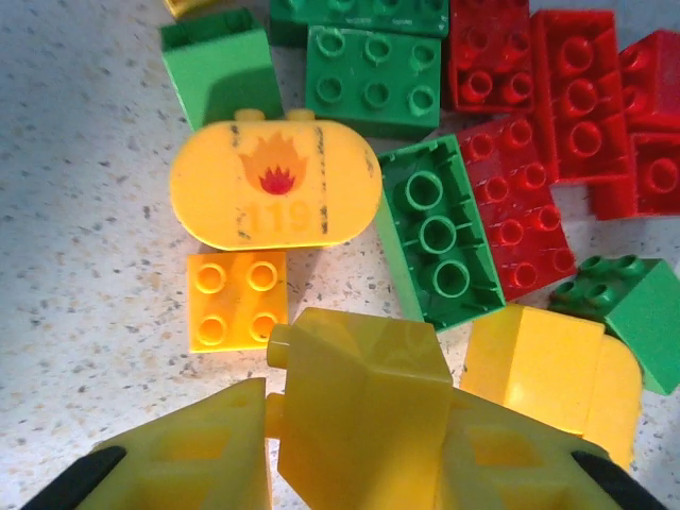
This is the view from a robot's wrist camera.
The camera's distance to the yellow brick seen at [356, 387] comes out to 7.4 cm.
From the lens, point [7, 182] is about 13.9 cm away.
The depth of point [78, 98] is 14.4 cm.
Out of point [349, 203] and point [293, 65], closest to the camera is point [349, 203].
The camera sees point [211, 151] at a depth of 12.0 cm.
